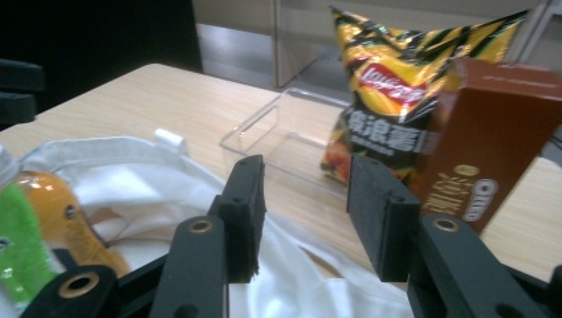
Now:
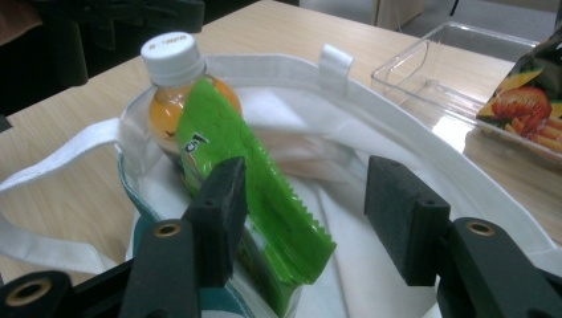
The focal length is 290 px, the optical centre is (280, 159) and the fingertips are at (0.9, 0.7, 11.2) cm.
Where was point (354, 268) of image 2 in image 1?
out of view
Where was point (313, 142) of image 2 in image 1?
[173, 208]
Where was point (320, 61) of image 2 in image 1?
[157, 143]
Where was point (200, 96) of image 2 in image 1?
[7, 202]
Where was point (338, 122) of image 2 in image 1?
[190, 189]
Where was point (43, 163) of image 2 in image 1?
out of view
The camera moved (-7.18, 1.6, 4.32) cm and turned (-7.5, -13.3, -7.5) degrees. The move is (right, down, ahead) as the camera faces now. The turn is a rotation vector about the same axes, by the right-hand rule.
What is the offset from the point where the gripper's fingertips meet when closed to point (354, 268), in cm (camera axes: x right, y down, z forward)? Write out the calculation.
In image 1: out of view, so can't triangulate
Depth ~ 22.5 cm
Right of the camera = (x - centre x) * depth / focal length = (354 - 280) * 22.5 / 290 = 5.7 cm
Down from the camera = (y - centre y) * depth / focal length = (268 - 159) * 22.5 / 290 = 8.5 cm
Offset = (right, down, depth) - fingertips = (5.7, 8.5, 22.5) - (0.9, 0.7, 11.2) = (4.8, 7.8, 11.3) cm
Between the fingers? no
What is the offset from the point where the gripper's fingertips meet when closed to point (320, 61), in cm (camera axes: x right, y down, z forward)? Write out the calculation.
In image 1: (157, 143)
Lens distortion: small
Without the rotation = (157, 143) rotated by (7.5, 13.3, 7.5) degrees = (234, 96)
Shift in x = 234 - 320 = -86 px
Pixels from centre = 234 - 280 = -46 px
Depth = (focal length * move right - pixels from centre * move ahead) / shift = (290 * (-7.18) - (-46) * 4.32) / (-86) = (-2082.2 - (-198.72)) / (-86) = -1883.48 / (-86) = 21.9 cm
Right of the camera = (x - centre x) * depth / focal length = (320 - 280) * 21.9 / 290 = 3.0 cm
Down from the camera = (y - centre y) * depth / focal length = (61 - 159) * 21.9 / 290 = -7.4 cm
Offset = (right, down, depth) - fingertips = (3.0, -7.4, 21.9) - (0.9, 0.7, 11.2) = (2.1, -8.1, 10.7) cm
Between the fingers? no
